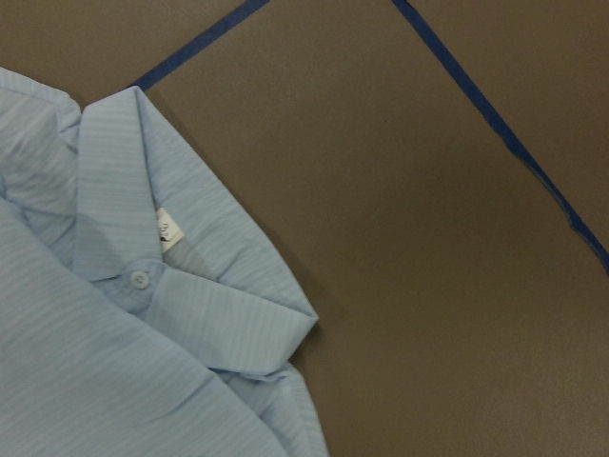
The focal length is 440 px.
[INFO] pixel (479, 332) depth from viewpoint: 30 cm
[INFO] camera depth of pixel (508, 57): 31 cm
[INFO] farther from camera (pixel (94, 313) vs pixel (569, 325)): pixel (569, 325)
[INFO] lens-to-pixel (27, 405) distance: 22 cm
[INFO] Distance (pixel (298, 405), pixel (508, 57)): 28 cm
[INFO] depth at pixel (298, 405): 28 cm
